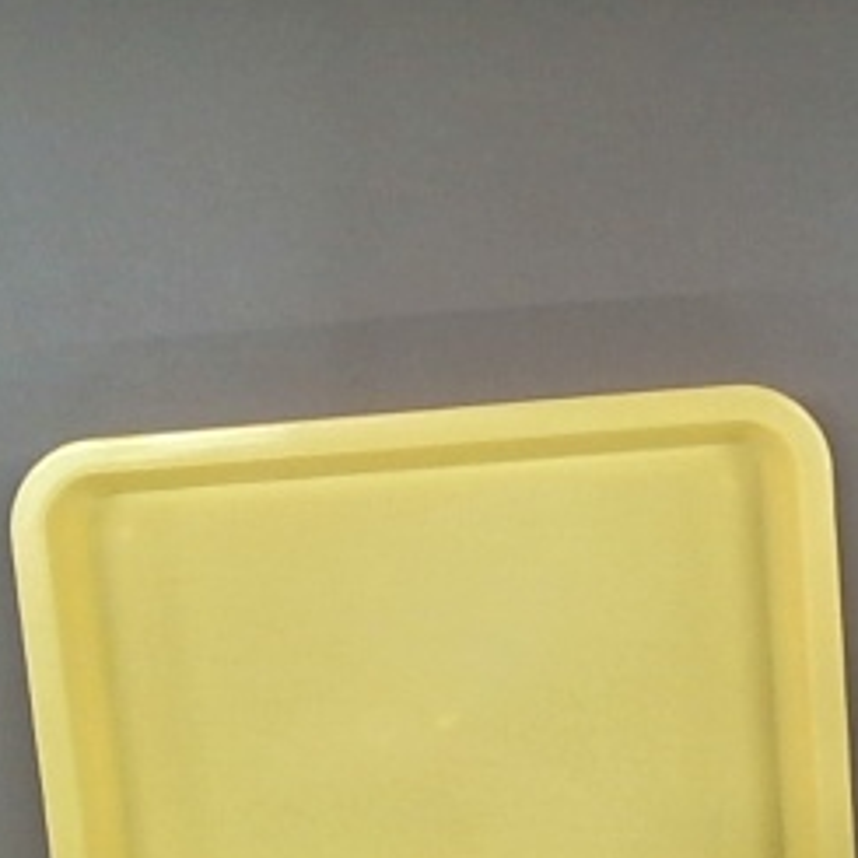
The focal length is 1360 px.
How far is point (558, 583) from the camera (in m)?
0.581
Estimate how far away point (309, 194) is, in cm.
56.5
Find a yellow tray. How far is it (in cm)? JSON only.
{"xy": [443, 723], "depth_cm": 58.7}
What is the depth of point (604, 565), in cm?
58.1
